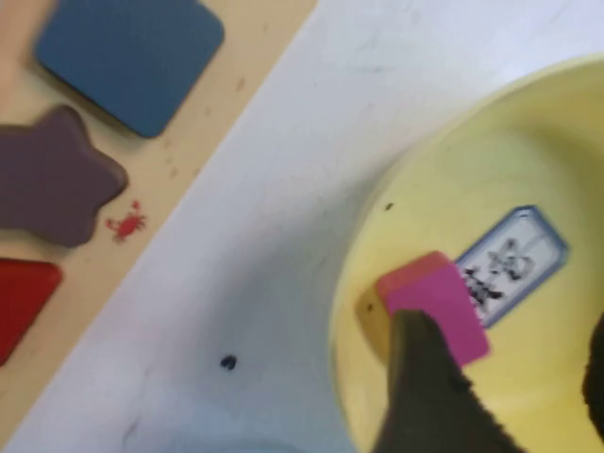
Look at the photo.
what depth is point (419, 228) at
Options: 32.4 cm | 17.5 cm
17.5 cm
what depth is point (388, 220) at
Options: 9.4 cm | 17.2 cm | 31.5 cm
17.2 cm
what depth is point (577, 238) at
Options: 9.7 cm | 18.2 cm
18.2 cm
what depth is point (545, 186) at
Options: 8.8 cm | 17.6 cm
17.6 cm
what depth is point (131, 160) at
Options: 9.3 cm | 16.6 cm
16.6 cm
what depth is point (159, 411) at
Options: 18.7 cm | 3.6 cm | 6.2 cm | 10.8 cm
18.7 cm
